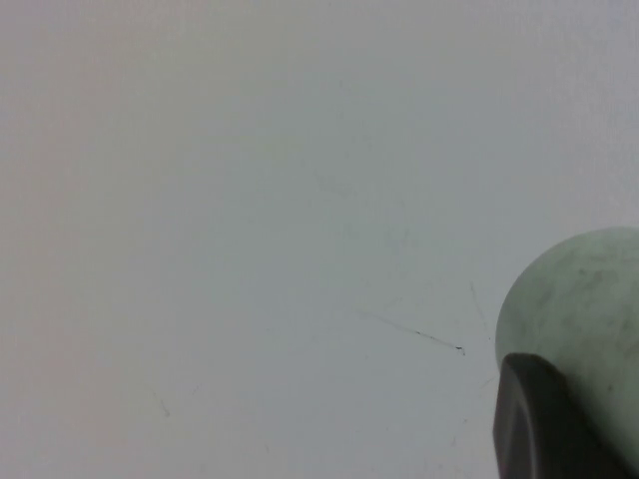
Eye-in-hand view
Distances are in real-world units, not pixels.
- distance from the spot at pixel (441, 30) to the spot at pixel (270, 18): 11.4cm
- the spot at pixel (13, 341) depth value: 41.3cm
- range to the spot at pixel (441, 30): 40.8cm
